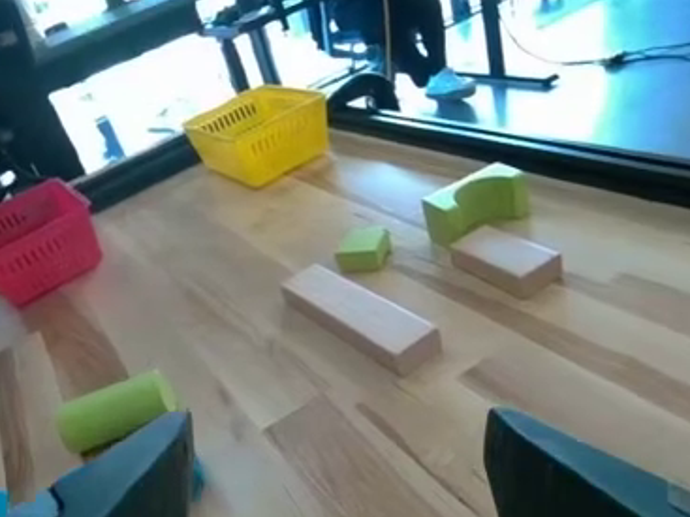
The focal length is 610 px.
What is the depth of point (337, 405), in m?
0.31
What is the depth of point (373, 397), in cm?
30.6
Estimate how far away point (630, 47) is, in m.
2.96
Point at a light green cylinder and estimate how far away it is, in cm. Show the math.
Pixel: (115, 410)
Edges: (59, 433), (171, 391)
Apparent size = sqrt((171 - 59)**2 + (433 - 391)**2) = 120 px
Physical size ~ 6.5 cm
Distance from the camera = focal length * physical size / apparent size = 610 * 6.5 / 120 = 33.0 cm
